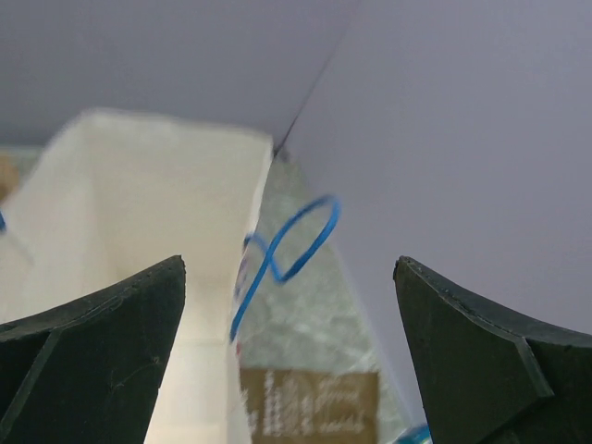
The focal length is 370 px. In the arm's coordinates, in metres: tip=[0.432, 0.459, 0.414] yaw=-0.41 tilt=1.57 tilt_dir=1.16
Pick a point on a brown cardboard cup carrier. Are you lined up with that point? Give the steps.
Brown cardboard cup carrier: pixel (294, 406)
Spot straight below the gripper: (147, 428)
Error right in the picture ~ 0.177 m
Error up in the picture ~ 0.038 m
Picture right, in the arm's axes = (cos(yaw), sin(yaw)) = (cos(-0.41), sin(-0.41)) = (0.917, -0.399)
Picture up, in the arm's axes = (-sin(yaw), cos(yaw)) = (0.399, 0.917)
Move = error right * picture right + error up * picture up = 0.177 * (0.917, -0.399) + 0.038 * (0.399, 0.917) = (0.177, -0.036) m
New position = tip + move = (0.432, 0.459) + (0.177, -0.036) = (0.609, 0.423) m
Length of the move = sqrt(0.177**2 + (-0.036)**2) = 0.181 m
Lined up (within 0.02 m)? 0.181 >= 0.02, so no
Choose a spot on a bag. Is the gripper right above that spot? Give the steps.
Bag: pixel (128, 190)
Spot straight below the gripper: (147, 428)
Error right in the picture ~ -0.092 m
Error up in the picture ~ 0.166 m
Picture right, in the arm's axes = (cos(yaw), sin(yaw)) = (cos(-0.41), sin(-0.41)) = (0.917, -0.399)
Picture up, in the arm's axes = (-sin(yaw), cos(yaw)) = (0.399, 0.917)
Move = error right * picture right + error up * picture up = -0.092 * (0.917, -0.399) + 0.166 * (0.399, 0.917) = (-0.018, 0.189) m
New position = tip + move = (0.432, 0.459) + (-0.018, 0.189) = (0.414, 0.648) m
Length of the move = sqrt((-0.018)**2 + 0.189**2) = 0.190 m
Lined up (within 0.02 m)? 0.190 >= 0.02, so no
